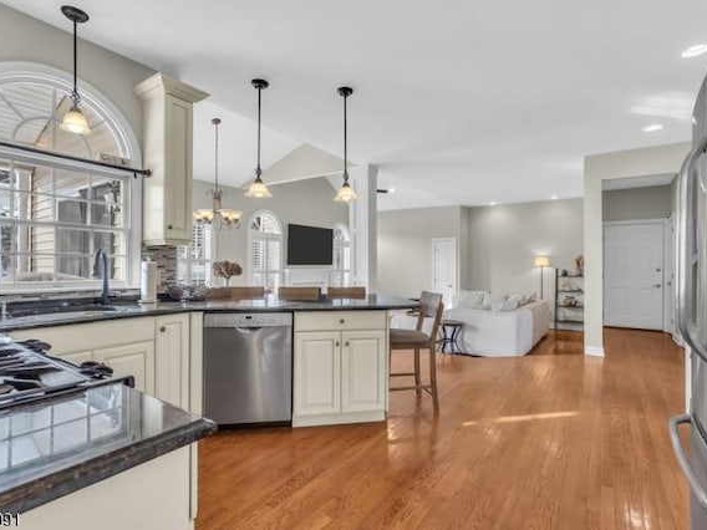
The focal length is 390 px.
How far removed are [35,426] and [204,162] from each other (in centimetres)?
635

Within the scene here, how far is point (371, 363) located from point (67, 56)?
3.03 m

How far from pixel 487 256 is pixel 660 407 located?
247 inches

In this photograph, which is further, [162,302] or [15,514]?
[162,302]

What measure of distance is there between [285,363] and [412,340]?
3.39 feet

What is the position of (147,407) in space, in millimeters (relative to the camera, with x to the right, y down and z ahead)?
(-427, 296, 805)

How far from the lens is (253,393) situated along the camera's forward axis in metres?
2.71

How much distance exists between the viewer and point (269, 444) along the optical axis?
2529 mm

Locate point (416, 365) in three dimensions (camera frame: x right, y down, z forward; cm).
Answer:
(54, 87, 337)

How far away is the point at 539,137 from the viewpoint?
458cm

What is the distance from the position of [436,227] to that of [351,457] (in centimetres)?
781

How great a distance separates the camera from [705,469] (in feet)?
3.17

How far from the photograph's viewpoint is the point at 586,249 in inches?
203

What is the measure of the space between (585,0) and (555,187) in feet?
17.9

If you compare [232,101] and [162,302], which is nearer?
[162,302]

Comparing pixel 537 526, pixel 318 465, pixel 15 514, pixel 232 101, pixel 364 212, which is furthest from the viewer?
pixel 364 212

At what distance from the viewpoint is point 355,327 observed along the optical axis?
2.82 m

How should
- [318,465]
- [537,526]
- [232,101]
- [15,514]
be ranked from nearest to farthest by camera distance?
[15,514], [537,526], [318,465], [232,101]

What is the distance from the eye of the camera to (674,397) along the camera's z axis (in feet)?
11.4

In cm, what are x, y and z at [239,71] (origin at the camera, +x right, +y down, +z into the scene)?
(-93, -158, 318)

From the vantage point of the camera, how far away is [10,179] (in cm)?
253

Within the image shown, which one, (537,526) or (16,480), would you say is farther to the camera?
(537,526)

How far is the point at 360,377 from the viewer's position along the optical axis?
2.84 meters
